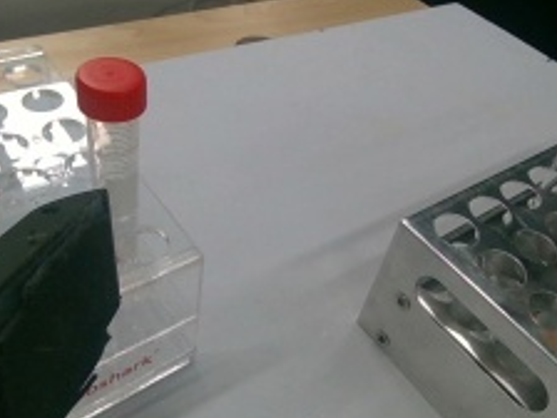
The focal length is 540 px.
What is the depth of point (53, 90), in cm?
24.4
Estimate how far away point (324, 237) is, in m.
0.306
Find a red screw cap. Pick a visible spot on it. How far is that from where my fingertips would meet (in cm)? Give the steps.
Where the fingertips would meet: at (341, 216), depth ≈ 11.2 cm
Red screw cap: at (113, 78), depth ≈ 16.2 cm
Forward = object depth - fingertip depth = 16.2 - 11.2 = 5.0 cm
Right of the fingertips ≈ -6.4 cm
Down from the fingertips ≈ -4.0 cm
Straight-line distance = √(forward² + right² + down²) = √(5.0² + (-6.4)² + (-4.0)²) = 9.1 cm
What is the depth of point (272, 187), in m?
0.328
